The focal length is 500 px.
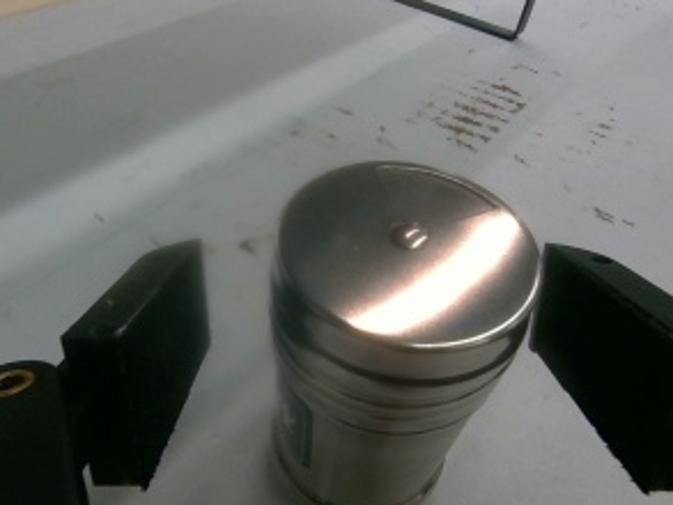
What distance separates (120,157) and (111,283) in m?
0.071

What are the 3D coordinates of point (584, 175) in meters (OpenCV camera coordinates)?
(0.112, -0.035, 0.227)

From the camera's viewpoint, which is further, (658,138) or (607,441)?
(658,138)

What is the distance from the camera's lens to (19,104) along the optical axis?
0.232 meters

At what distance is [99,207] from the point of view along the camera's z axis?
188 millimetres

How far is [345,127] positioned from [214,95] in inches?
2.75

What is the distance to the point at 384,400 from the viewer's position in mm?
71

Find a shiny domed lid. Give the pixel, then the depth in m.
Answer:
(403, 336), 0.064 m

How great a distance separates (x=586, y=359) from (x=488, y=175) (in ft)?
0.485

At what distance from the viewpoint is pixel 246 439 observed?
13.2 centimetres

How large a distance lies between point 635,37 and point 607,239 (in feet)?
0.740

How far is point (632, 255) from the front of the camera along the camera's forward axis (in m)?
0.194

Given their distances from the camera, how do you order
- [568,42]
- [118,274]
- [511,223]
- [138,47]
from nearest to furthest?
[511,223] → [118,274] → [138,47] → [568,42]

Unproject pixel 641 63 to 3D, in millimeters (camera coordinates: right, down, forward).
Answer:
(191, -119, 317)

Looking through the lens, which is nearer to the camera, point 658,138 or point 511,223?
point 511,223

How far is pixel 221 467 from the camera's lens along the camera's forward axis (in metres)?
0.126

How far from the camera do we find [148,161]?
0.688 ft

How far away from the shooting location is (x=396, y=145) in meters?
0.232
